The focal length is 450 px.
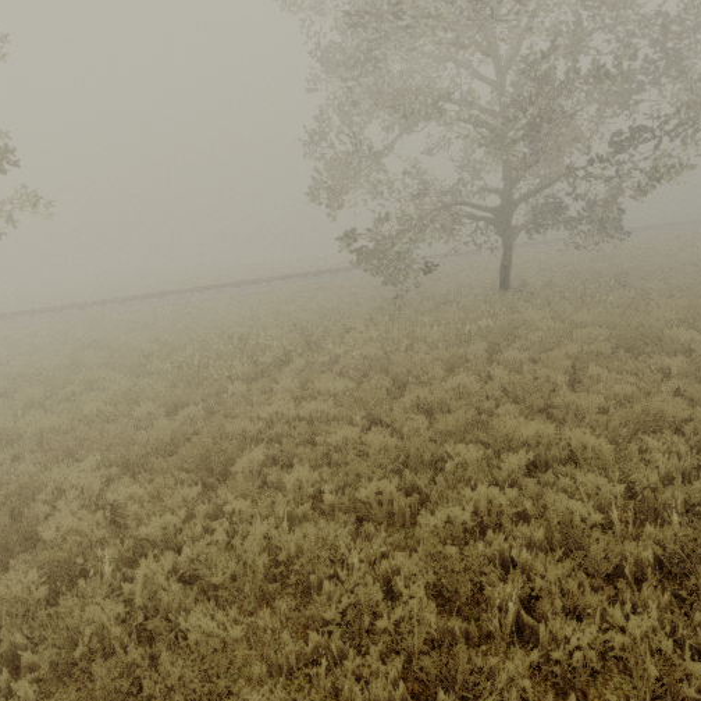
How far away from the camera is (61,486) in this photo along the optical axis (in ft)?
21.5

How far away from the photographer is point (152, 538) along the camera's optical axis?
5228 millimetres

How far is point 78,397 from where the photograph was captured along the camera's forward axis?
10522 mm

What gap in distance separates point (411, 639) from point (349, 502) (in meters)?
1.81

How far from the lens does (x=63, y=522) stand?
520 centimetres

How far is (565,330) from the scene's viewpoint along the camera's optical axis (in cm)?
1138

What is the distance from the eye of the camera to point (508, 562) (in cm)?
460

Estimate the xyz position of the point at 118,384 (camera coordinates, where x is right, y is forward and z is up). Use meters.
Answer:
(-6.09, 11.77, -0.88)

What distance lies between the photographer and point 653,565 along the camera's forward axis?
441 centimetres

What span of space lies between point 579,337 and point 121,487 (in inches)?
396

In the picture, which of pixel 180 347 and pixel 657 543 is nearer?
pixel 657 543

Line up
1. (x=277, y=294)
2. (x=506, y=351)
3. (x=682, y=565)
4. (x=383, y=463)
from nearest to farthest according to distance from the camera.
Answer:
(x=682, y=565) → (x=383, y=463) → (x=506, y=351) → (x=277, y=294)

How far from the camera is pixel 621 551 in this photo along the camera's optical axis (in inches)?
175

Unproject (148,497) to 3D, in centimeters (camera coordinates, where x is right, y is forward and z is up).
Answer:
(-250, 559, -181)

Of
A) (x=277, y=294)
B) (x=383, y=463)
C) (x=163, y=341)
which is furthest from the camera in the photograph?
(x=277, y=294)

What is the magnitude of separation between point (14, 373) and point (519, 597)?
14.4m

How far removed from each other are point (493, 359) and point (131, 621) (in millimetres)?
9361

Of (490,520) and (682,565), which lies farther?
(490,520)

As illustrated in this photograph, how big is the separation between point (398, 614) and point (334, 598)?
2.26 ft

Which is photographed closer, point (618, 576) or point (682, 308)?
point (618, 576)

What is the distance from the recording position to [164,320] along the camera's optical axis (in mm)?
18583

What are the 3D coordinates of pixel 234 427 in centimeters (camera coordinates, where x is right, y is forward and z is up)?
(-194, 750, -128)

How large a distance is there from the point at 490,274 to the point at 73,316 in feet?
72.4
